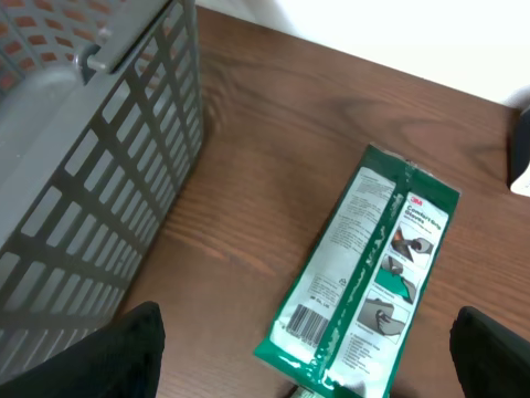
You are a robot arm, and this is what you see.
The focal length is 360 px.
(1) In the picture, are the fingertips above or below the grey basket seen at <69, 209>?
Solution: Below
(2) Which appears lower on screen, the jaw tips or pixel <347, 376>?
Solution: Pixel <347, 376>
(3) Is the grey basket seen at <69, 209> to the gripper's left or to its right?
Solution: Left
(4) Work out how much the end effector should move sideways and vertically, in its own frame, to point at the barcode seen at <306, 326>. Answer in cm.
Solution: Left 0.4 cm, down 20.3 cm
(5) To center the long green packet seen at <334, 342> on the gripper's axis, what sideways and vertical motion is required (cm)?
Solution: Right 2.4 cm, down 21.6 cm
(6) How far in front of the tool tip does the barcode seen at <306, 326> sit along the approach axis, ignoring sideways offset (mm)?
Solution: 199 mm
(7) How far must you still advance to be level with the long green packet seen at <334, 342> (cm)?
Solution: 19.0 cm
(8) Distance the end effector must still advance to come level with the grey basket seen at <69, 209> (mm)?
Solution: 101 mm
